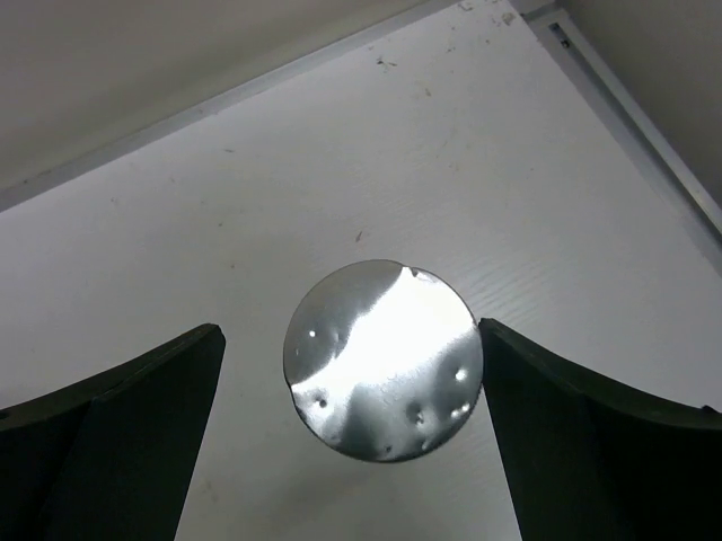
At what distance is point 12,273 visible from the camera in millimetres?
305

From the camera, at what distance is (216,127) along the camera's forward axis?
32.7 cm

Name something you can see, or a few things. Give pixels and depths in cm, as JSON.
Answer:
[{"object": "round silver lid", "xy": [385, 362], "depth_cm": 12.4}, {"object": "metal rail", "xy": [632, 102], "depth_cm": 32.3}]

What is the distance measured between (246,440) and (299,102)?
0.778 ft

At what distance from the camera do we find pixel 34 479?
0.065m

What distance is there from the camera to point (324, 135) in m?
0.319

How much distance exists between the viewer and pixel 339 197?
11.98 inches

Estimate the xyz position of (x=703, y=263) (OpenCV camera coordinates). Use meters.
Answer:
(0.214, -0.007, 0.276)

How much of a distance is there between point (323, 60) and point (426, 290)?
0.275 m

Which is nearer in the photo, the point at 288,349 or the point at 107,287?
the point at 288,349

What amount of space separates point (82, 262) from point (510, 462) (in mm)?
304

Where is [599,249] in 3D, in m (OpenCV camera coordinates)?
(0.152, -0.016, 0.282)

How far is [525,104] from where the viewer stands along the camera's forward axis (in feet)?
1.034

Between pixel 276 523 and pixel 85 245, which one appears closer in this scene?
pixel 276 523

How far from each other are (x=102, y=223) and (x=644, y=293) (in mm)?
364

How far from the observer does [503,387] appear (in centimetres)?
12.1

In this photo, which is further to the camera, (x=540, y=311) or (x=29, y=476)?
(x=540, y=311)

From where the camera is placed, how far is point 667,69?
0.311 meters
